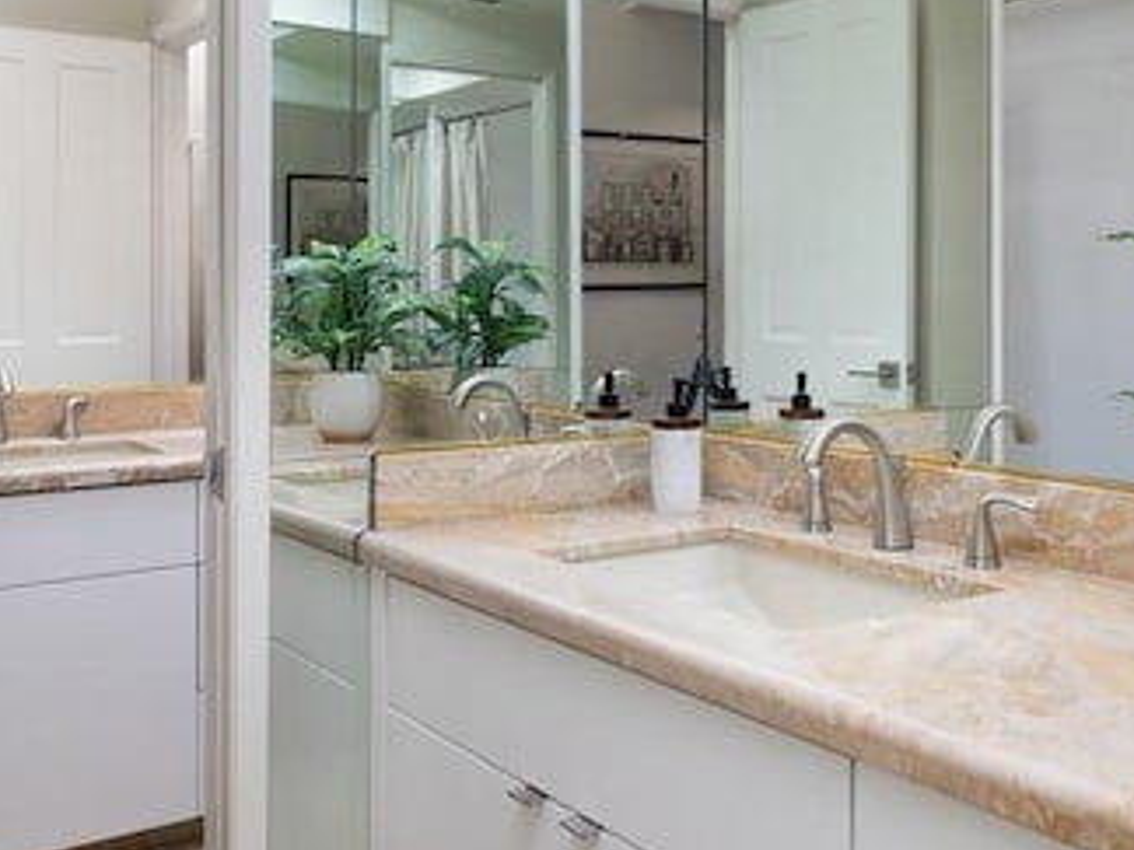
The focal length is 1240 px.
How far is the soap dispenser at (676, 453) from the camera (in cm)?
199.1
